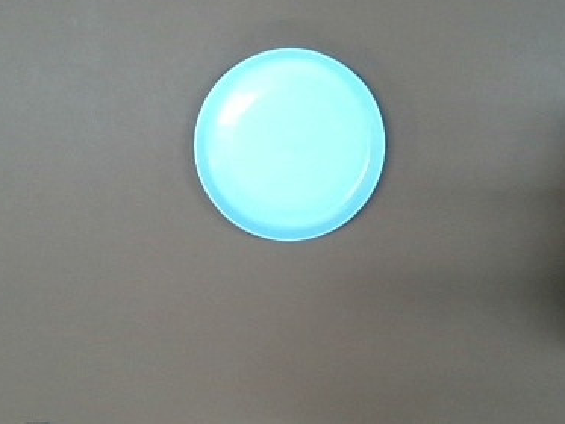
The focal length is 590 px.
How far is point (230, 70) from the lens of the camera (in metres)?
0.563

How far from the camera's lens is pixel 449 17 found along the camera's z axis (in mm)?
566

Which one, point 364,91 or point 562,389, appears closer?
point 364,91

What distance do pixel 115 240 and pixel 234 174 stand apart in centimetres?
14.5

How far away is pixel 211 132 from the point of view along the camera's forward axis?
0.577m

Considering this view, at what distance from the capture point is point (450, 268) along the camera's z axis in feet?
1.963

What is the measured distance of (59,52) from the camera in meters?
0.586

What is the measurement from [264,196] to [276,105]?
9.0 cm

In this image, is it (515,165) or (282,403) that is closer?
(515,165)

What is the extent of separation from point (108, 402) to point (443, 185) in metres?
0.427

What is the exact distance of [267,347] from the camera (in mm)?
618

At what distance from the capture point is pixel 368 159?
57.5 centimetres

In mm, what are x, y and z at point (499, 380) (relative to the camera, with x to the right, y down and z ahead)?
(226, 177, 612)

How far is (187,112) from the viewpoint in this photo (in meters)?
0.589

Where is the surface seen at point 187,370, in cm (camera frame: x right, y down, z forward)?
(-10.4, 17.2, 62.6)

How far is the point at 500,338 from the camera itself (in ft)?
1.987

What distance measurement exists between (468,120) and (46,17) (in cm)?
42.8

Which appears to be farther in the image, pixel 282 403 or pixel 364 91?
pixel 282 403

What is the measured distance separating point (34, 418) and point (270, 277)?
1.042 feet

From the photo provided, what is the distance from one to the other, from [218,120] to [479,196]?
0.876ft

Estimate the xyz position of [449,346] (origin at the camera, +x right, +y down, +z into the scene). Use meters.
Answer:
(0.173, 0.140, 0.609)
